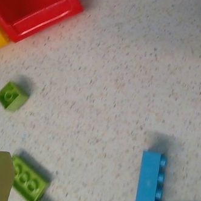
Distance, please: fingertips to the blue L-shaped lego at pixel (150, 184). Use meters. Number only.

0.173

